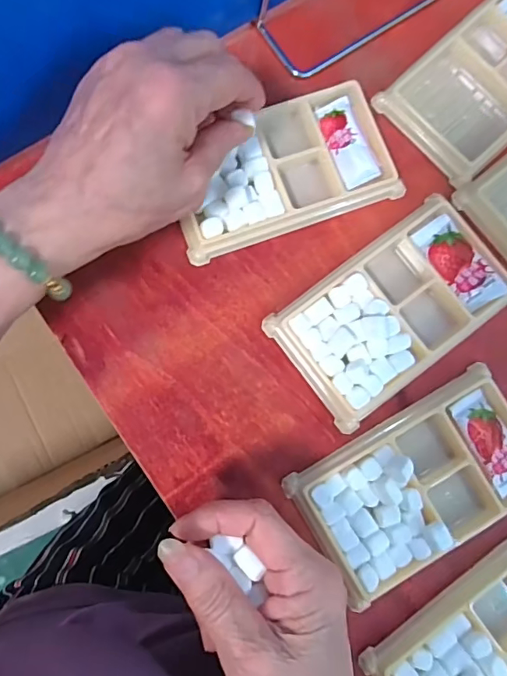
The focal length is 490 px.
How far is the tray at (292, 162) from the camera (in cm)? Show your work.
Edges: (179, 224), (388, 151)
Actual size ≈ 13.4 cm
Size in pixels = √((388 − 179)² + (224 − 151)²) = 221 px
Distance = focal length × actual size ÷ size in pixels = 490 × 13.4 ÷ 221 = 29.7 cm
